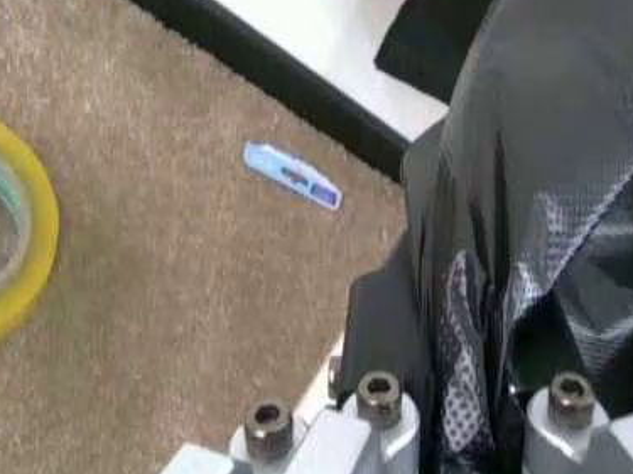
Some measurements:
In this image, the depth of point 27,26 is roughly 47.7 centimetres.
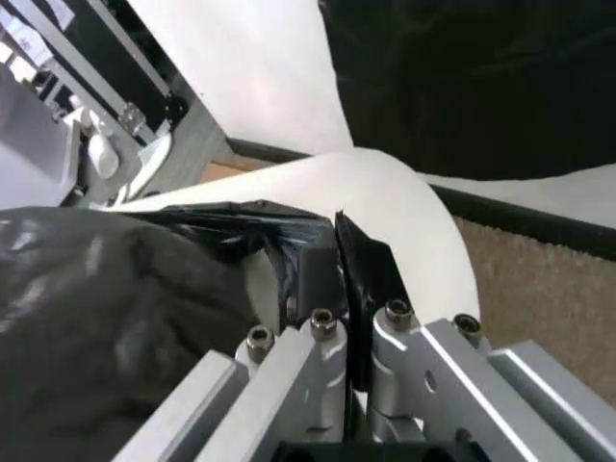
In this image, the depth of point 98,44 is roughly 110.3 centimetres.
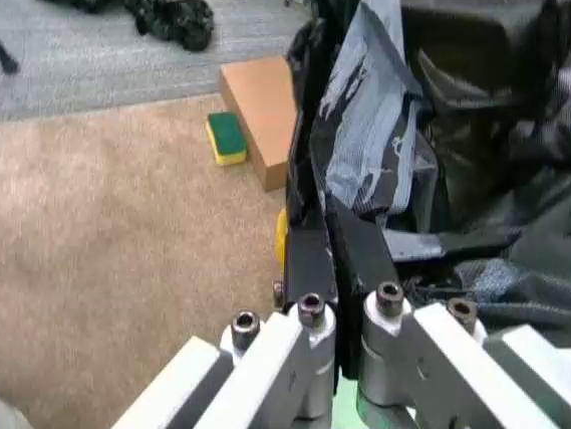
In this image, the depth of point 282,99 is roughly 77.3 centimetres.
